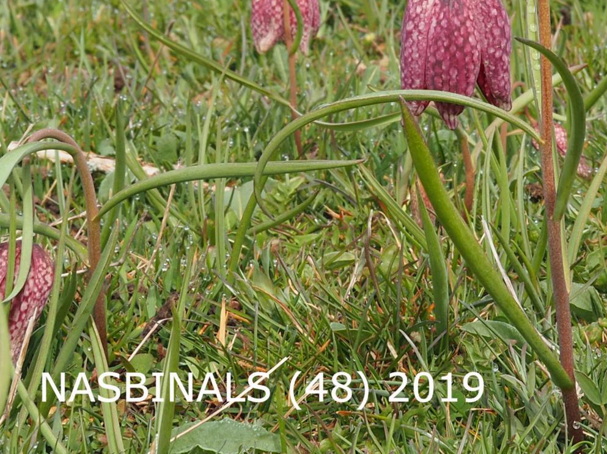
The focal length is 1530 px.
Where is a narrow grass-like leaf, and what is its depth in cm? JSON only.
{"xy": [376, 102], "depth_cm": 36.0}
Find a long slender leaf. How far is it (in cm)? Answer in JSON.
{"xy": [476, 249], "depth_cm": 35.6}
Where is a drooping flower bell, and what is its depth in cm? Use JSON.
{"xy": [457, 41], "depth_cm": 36.8}
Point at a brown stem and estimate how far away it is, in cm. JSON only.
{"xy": [547, 130], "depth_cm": 36.7}
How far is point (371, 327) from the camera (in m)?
0.423
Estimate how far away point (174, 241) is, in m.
0.463
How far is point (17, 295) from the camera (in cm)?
38.0
